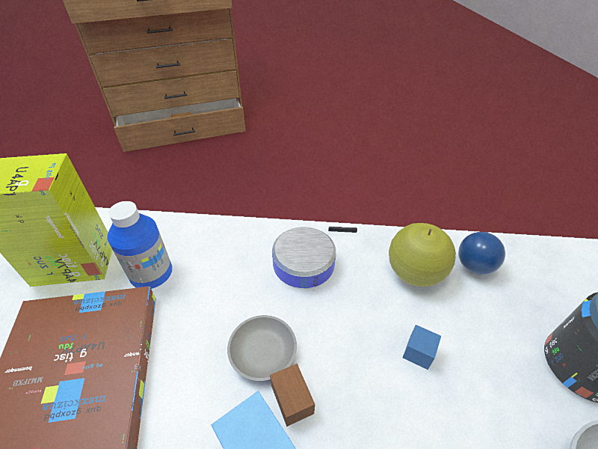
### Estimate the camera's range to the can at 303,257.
approx. 491 mm

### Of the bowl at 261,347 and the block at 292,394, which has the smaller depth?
the block

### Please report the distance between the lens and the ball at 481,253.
approx. 481 mm

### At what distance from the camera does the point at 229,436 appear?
approx. 319 mm

